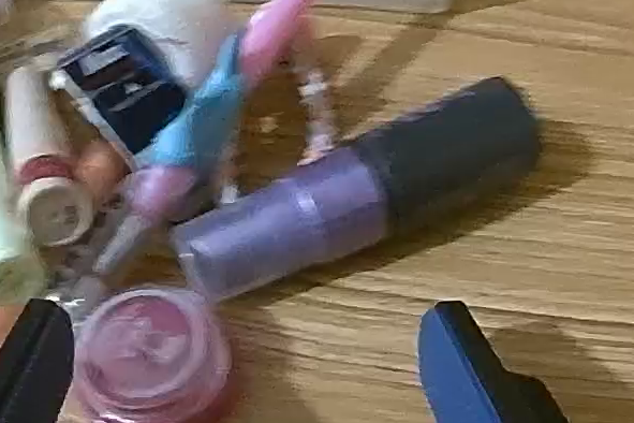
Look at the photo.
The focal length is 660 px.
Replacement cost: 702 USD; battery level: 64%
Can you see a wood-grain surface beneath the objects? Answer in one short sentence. Yes, the objects are lying on a wood-grain surface.
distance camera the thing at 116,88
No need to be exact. about 6 in
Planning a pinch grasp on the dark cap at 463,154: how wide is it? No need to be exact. about 1 in
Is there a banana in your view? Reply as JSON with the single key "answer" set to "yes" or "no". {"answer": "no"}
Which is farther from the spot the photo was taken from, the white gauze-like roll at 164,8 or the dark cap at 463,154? the white gauze-like roll
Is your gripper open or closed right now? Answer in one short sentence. My gripper is open.
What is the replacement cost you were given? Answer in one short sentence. The replacement cost is 702 USD.
